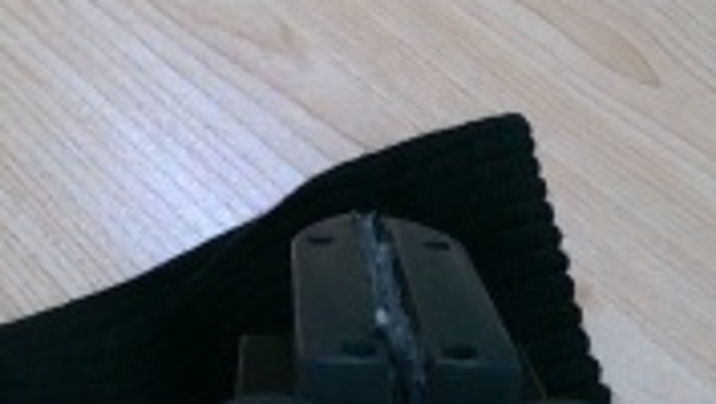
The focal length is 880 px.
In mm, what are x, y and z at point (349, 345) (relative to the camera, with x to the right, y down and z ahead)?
(-1, 14, 83)

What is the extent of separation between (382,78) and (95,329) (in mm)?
86

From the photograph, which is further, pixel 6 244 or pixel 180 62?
pixel 180 62

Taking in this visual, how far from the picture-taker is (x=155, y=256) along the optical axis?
16.3 centimetres

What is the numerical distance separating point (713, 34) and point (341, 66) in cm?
9.3

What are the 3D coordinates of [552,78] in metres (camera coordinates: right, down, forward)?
(0.043, -0.027, 0.204)

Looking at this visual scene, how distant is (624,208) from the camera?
7.43 inches

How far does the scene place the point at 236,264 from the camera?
0.152m

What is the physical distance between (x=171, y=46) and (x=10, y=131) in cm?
3.9

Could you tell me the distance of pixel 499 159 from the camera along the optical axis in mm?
152

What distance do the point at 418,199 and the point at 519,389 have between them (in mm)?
75

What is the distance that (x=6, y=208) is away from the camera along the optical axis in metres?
0.163

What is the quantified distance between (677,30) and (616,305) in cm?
7.9

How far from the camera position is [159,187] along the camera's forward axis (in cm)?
17.1

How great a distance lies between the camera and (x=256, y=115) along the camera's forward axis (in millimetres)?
184

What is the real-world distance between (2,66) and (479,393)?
5.46 inches

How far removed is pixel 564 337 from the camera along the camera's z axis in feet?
0.475

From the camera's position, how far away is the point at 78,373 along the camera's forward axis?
0.446 ft

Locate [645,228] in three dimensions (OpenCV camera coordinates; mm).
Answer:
(59, 6, 187)
